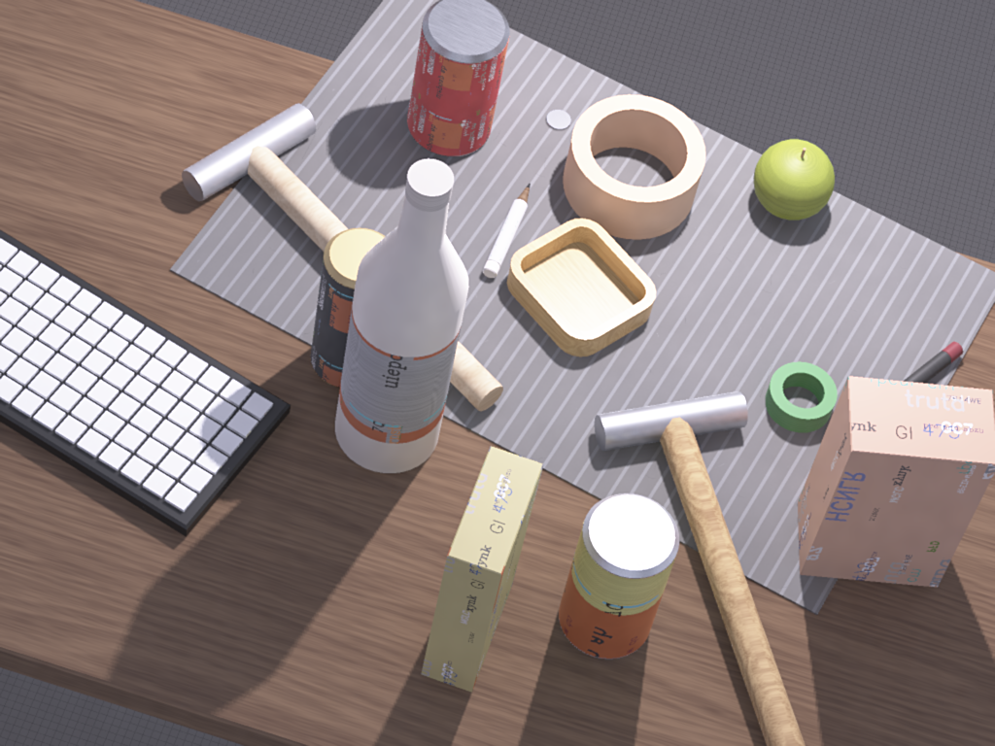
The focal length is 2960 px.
[request] 1 m: is the point at <792, 690> farther than that from the camera? (yes/no)
[reply] Yes.
[request] At what distance from the camera does the box seen at <896, 481> appear, in metres? Roughly is fine. Number only.
[reply] 2.0
[request] i need the depth for the marker seen at <506, 234>
(Unit: metres) Roughly is fine. Number only.
[reply] 2.3
[request] Of the point at <509, 8> and the hammer seen at <712, 537>, is the latter farther from the camera? (yes/no)
[reply] No.
[request] Report the depth value at the point at <853, 466>. (Unit: metres) Roughly is fine. Number only.
[reply] 2.0
